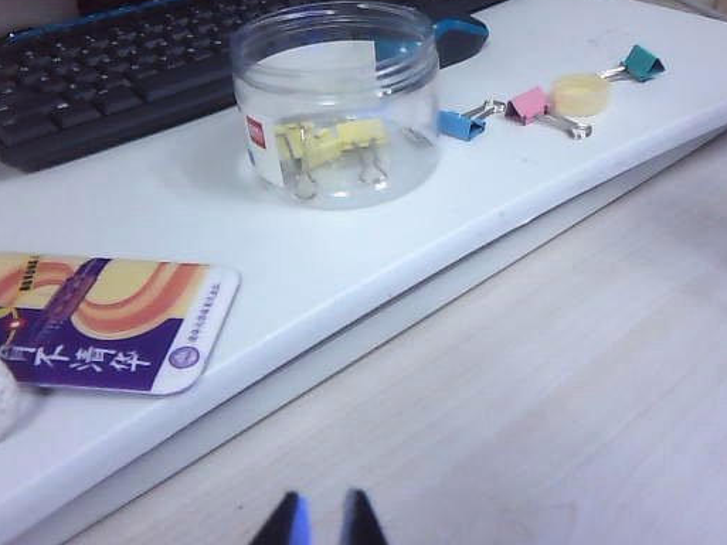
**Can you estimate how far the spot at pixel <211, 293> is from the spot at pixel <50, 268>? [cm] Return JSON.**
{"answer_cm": 7.0}

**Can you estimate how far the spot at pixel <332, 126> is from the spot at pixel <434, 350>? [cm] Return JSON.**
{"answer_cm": 11.6}

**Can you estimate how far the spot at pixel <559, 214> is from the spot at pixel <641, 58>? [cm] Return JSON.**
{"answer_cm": 13.7}

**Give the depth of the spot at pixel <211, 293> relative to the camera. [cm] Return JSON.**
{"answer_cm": 26.1}

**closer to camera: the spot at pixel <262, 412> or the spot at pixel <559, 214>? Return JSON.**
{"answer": "spot at pixel <262, 412>"}

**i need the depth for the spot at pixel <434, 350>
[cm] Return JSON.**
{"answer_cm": 31.0}

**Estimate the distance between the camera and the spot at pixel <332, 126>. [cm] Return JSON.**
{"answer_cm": 28.8}

